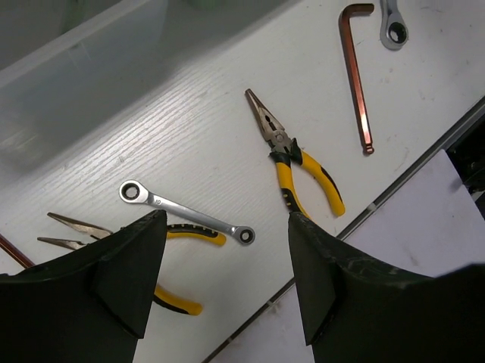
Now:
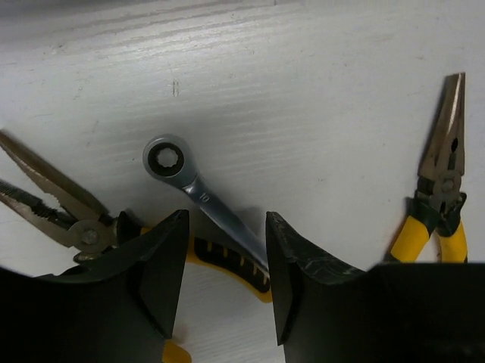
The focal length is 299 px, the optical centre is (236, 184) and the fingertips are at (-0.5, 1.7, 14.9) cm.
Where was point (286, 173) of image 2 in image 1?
[195, 173]
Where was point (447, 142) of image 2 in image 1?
[262, 119]
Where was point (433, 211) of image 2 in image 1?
[282, 153]
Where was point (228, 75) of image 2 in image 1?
[141, 144]
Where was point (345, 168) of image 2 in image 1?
[224, 157]
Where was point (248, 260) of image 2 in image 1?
[198, 225]
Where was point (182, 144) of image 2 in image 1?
[135, 181]
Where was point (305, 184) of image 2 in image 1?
[207, 173]
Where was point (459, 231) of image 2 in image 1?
[305, 156]
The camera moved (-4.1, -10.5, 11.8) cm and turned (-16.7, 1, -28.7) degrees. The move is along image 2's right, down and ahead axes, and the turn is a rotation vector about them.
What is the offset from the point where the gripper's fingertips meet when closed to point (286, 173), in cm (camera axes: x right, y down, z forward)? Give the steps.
Same point in image 1: (195, 173)
Lens distortion: small
Corrected for the turn = (195, 173) rotated by (16.7, -1, 28.7) degrees = (221, 64)
Disparity in y = 64 − 173 = -109 px
Pixels from centre = 64 − 184 = -120 px
Depth = (focal length × move down − pixels from centre × move ahead) ÷ disparity = (299 × (-10.5) − (-120) × 11.8) ÷ (-109) = (-3139.5 − (-1416)) ÷ (-109) = -1723.5 ÷ (-109) = 15.8 cm
Right of the camera = (x − centre x) × depth ÷ focal length = (286 − 236) × 15.8 ÷ 299 = 2.6 cm
Down from the camera = (y − centre y) × depth ÷ focal length = (173 − 184) × 15.8 ÷ 299 = -0.6 cm
From the fingertips = (right, down, depth) − fingertips = (2.6, -0.6, 15.8) − (-0.5, 1.7, 14.9) = (3.1, -2.3, 0.9) cm
Is that point where the fingertips would close? no
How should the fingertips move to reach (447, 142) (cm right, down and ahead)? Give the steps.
Same point in image 1: (262, 119)
Lens distortion: small
Corrected for the turn = (262, 119) rotated by (16.7, -1, 28.7) degrees = (313, 45)
Disparity in x = 313 − 447 = -134 px
Pixels from centre = 313 − 236 = 77 px
Depth = (focal length × move right − pixels from centre × move ahead) ÷ disparity = (299 × (-4.1) − 77 × 11.8) ÷ (-134) = (-1225.9 − 908.6) ÷ (-134) = -2134.5 ÷ (-134) = 15.9 cm
Right of the camera ≈ 11.4 cm
Down from the camera ≈ -2.3 cm
From the fingertips = (right, down, depth) − fingertips = (11.4, -2.3, 15.9) − (-0.5, 1.7, 14.9) = (11.9, -4.0, 1.0) cm
Is that point where the fingertips would close? no
